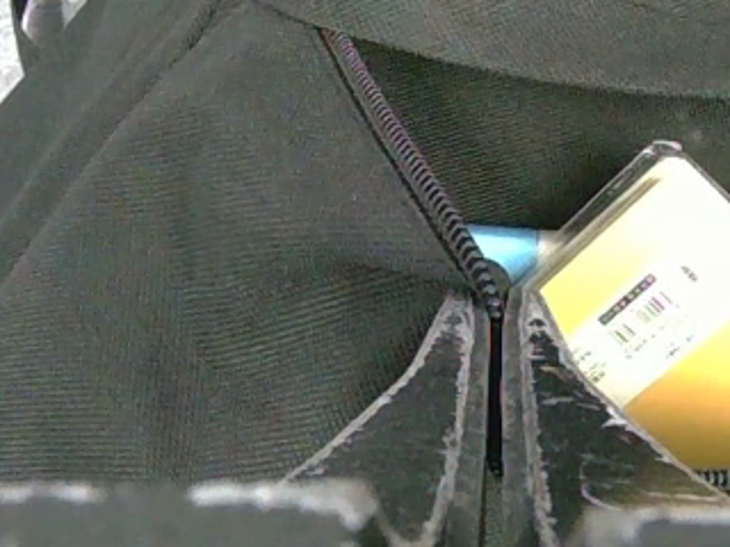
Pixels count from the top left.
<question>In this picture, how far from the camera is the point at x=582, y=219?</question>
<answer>21.0 centimetres</answer>
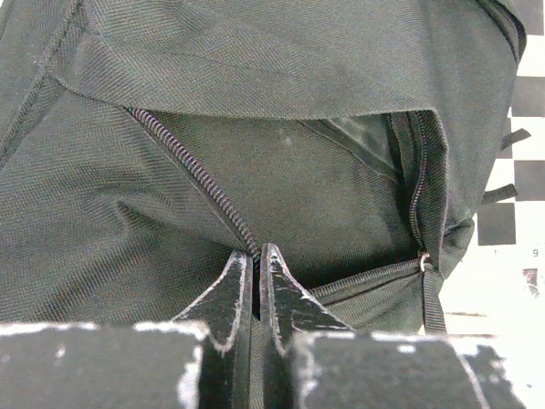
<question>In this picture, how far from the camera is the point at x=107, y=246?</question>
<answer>14.7 centimetres</answer>
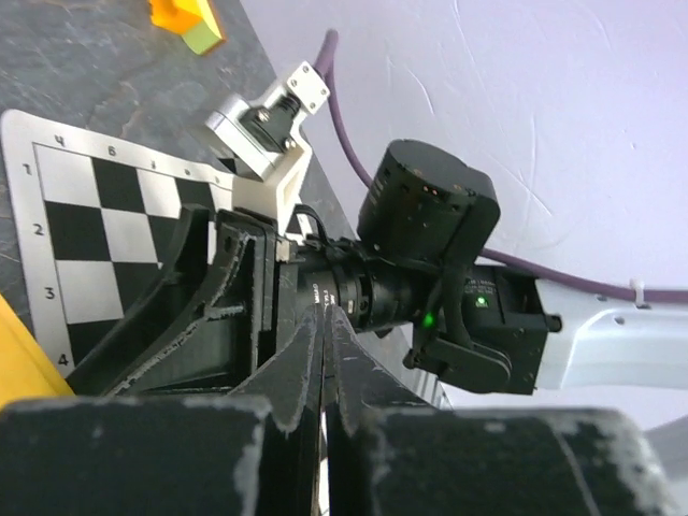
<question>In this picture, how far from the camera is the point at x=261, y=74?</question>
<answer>59.1 centimetres</answer>
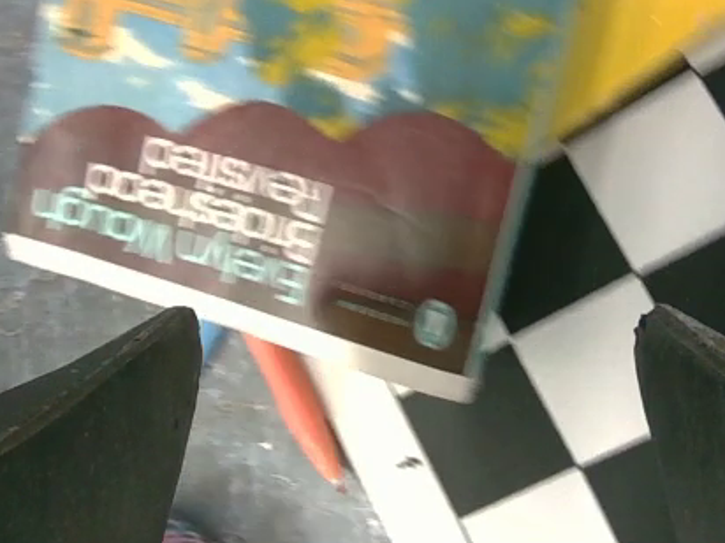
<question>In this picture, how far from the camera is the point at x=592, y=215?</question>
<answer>18.9 centimetres</answer>
